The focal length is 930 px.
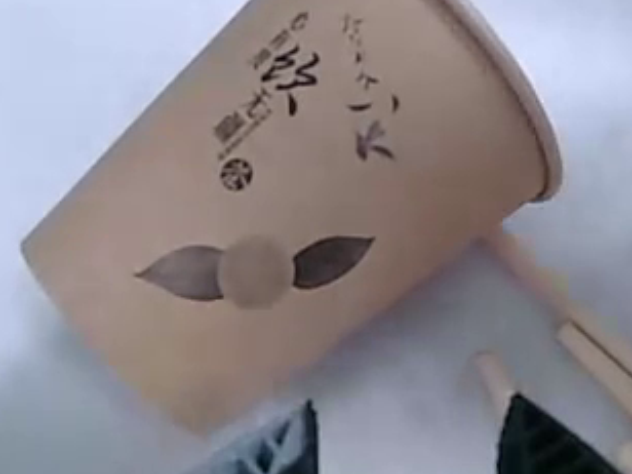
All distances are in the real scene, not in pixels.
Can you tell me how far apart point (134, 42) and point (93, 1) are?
0.02 metres

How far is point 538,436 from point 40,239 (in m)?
0.08

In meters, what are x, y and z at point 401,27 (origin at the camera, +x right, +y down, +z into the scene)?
(0.013, -0.032, 0.142)

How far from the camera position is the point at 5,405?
0.19 metres

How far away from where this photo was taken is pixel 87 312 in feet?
0.47

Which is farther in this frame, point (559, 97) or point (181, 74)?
point (559, 97)

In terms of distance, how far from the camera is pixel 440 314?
0.18 meters

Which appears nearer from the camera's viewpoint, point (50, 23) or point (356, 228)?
point (356, 228)

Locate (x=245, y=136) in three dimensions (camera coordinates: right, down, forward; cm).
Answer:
(-1.1, -1.5, 14.3)

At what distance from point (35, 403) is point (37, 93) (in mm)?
78

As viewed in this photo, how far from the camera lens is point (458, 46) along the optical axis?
14.2 centimetres

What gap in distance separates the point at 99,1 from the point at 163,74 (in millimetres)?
31

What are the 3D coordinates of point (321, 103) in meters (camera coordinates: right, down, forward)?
(0.001, -0.020, 0.142)

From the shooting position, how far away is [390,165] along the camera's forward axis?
143 mm

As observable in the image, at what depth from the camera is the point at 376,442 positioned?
17.0 cm

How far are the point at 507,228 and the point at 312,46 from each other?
64 mm

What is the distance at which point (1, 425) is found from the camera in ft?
0.61

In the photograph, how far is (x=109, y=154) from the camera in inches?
6.11

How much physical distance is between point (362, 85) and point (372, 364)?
0.06 metres

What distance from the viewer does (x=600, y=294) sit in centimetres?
17.7

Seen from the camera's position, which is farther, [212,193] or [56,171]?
[56,171]
